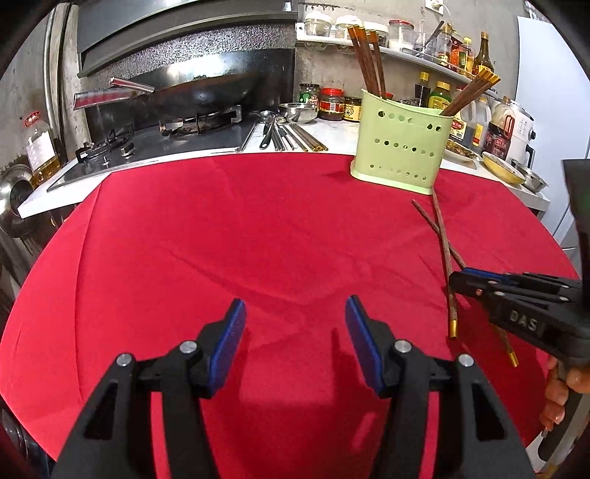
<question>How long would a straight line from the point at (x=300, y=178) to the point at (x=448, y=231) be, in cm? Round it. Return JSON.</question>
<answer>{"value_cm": 22}</answer>
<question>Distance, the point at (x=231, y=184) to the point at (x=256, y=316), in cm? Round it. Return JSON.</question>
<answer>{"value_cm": 21}</answer>
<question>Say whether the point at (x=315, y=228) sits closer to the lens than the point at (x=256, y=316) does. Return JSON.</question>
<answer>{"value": false}</answer>
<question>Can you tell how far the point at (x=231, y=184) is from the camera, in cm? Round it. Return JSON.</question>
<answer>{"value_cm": 30}</answer>
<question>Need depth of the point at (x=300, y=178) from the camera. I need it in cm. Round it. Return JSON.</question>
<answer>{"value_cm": 32}</answer>
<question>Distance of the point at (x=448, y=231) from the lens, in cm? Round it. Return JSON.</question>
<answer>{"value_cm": 25}</answer>
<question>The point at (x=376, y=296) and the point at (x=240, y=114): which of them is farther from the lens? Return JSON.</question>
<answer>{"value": "point at (x=240, y=114)"}</answer>
